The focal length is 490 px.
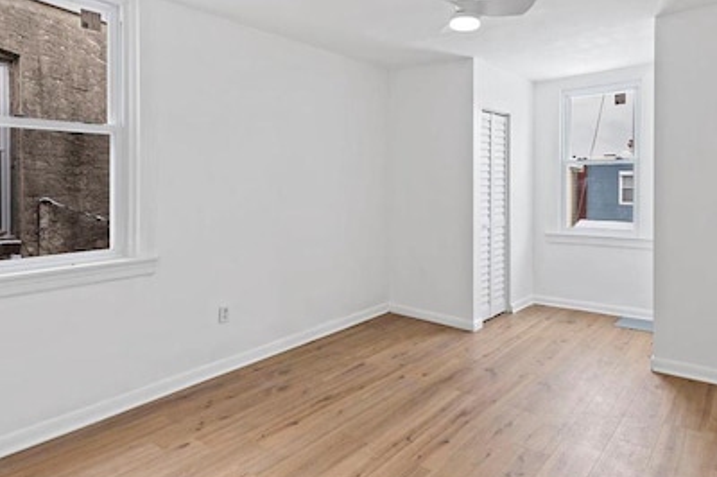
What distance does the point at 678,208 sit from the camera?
3.34 meters

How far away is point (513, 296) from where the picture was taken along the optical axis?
519 cm

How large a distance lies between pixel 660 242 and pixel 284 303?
2983mm

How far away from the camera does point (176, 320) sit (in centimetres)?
353

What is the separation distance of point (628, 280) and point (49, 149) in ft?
16.6

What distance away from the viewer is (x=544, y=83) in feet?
17.3

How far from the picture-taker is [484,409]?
311cm

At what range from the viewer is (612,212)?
5.10 metres

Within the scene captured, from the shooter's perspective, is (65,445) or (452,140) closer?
(65,445)

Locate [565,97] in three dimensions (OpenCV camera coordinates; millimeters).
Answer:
(2320, -1577, 5181)

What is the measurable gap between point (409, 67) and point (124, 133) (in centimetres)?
279

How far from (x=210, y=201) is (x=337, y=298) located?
1636mm

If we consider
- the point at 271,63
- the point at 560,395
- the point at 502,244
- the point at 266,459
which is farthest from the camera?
the point at 502,244

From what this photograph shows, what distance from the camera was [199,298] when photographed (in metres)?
3.65

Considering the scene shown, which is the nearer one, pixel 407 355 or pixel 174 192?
pixel 174 192

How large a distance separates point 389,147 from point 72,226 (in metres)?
3.01

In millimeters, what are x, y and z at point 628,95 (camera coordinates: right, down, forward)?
(2835, -1498, 4807)

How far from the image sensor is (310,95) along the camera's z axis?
4.31m

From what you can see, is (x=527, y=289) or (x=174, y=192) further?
(x=527, y=289)

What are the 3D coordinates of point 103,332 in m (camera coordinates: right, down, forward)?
(-1.51, 0.54, 3.17)

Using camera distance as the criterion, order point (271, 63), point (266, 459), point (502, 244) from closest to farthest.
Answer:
point (266, 459)
point (271, 63)
point (502, 244)

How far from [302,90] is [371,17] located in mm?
1044

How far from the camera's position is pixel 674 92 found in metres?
3.26
